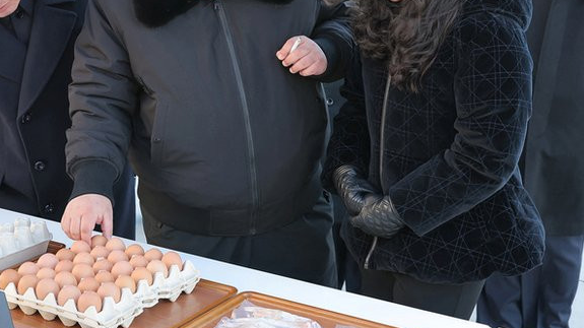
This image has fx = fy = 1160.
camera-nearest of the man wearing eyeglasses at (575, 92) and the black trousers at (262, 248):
The black trousers.
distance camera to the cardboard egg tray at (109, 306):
2.12m.
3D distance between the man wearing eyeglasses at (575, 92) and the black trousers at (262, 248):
1.28m.
